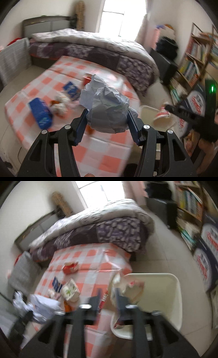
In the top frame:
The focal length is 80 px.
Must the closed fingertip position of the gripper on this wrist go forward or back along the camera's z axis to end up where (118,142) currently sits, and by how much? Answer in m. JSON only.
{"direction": "forward", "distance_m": 0.111}

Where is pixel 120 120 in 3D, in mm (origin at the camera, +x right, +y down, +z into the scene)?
(16, 38, 99)

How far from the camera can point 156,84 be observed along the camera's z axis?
1104 mm

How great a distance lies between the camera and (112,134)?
10.29 inches

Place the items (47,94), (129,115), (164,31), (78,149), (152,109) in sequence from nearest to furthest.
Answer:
(129,115), (78,149), (47,94), (152,109), (164,31)

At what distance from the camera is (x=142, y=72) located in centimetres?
56.6

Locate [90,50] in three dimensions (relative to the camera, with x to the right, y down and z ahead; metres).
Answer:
(-0.139, -0.328, 0.625)

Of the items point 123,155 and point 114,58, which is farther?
point 114,58

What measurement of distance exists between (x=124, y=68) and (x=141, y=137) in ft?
1.893

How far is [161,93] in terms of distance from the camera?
96.4 cm

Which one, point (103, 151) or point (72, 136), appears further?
point (103, 151)

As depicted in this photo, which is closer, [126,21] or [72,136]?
[72,136]

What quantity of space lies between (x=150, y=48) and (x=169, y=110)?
8.270ft

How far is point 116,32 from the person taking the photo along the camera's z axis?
84.92 inches

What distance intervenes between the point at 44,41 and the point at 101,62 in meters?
0.943

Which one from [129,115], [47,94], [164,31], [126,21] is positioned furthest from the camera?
[126,21]

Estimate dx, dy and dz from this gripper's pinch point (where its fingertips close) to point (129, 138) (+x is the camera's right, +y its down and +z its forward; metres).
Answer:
(0.078, 0.137, 0.126)

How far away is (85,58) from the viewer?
62.6cm

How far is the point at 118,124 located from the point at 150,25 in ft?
8.737

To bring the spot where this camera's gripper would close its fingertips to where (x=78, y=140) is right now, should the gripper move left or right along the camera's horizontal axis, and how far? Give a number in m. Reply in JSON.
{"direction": "left", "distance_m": 0.028}

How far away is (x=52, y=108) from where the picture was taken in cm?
25.7

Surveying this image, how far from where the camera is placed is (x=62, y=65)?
52.8 centimetres

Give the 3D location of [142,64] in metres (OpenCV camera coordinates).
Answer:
(0.265, -0.200, 0.581)

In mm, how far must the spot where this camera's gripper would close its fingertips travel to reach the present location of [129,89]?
374

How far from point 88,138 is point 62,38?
0.990 meters

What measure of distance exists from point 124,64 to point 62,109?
0.506 metres

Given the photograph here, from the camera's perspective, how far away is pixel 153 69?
24.05 inches
